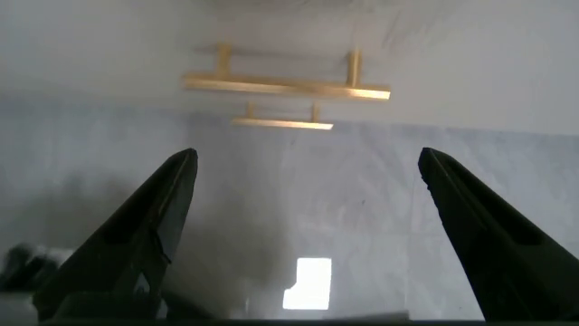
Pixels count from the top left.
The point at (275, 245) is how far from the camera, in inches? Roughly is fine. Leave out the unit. 24
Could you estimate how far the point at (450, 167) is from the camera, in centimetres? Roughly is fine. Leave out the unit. 12
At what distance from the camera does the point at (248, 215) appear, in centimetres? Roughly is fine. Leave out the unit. 61
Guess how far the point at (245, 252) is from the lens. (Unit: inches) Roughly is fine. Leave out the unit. 24
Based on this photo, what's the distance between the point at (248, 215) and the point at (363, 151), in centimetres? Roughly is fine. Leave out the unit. 27
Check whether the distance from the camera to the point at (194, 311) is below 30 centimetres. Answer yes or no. No.
